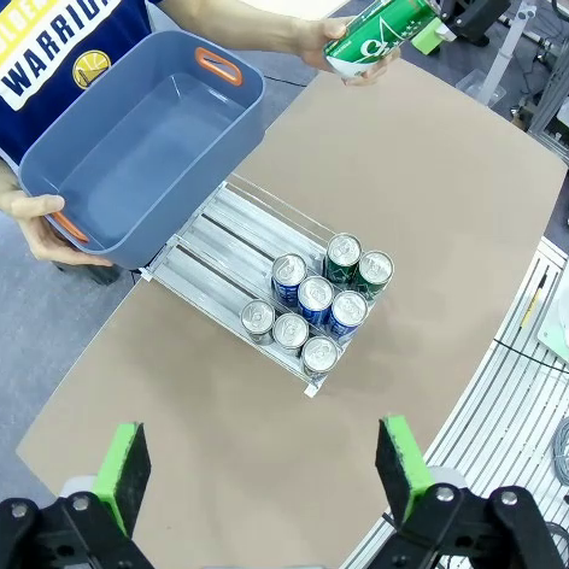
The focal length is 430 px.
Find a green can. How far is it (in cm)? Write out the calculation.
Position in the image: (342, 252)
Edges: (325, 256), (357, 262)
Span in pixels = sqrt((357 - 325)^2 + (262 - 256)^2) = 33 px
Physical span ≈ 4.8 cm
Depth = focal length * physical span / span in pixels = 430 * 4.8 / 33 = 62.5 cm
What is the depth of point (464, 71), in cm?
193.8
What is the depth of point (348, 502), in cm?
65.9
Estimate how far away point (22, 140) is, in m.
0.573
